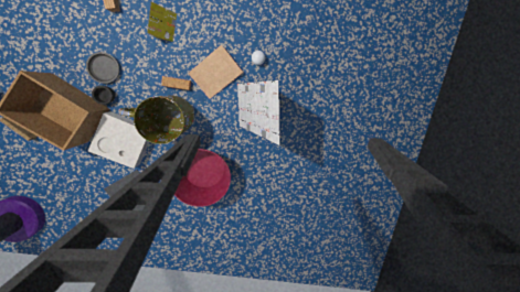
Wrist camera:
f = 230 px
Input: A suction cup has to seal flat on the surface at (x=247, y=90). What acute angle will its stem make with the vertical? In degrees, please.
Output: about 72 deg
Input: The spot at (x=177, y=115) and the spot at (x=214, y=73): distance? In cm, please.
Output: about 11.2 centimetres
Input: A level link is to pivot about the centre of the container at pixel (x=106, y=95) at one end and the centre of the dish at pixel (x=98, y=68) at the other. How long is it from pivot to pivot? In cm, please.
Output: about 5.0 centimetres
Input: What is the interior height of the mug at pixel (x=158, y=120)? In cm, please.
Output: about 7.9 centimetres
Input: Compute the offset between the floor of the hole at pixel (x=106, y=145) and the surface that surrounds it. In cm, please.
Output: about 0.5 centimetres
